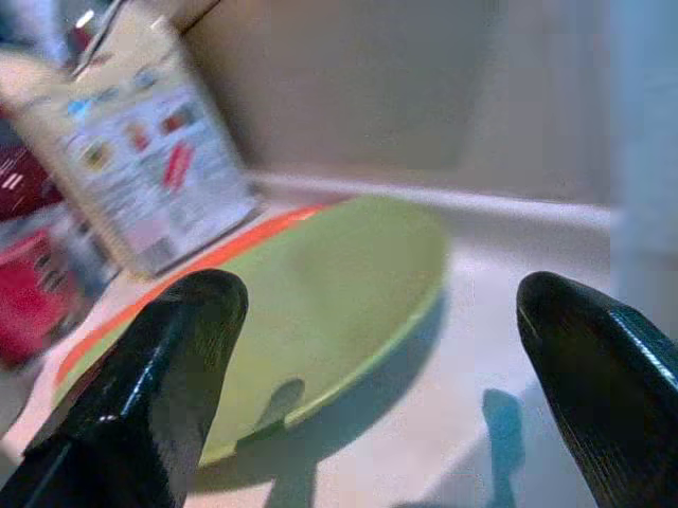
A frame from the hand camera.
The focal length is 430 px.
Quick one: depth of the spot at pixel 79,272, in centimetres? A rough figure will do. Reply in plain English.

I'd estimate 41 centimeters.

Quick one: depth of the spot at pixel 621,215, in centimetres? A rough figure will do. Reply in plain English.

I'd estimate 18 centimeters.

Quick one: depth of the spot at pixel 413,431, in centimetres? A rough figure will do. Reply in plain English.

I'd estimate 16 centimeters.

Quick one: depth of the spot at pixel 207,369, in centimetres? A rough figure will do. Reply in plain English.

I'd estimate 8 centimeters.

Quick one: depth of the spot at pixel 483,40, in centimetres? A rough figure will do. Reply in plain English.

I'd estimate 18 centimeters.

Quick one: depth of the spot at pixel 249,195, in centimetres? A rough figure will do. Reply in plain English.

I'd estimate 44 centimeters.

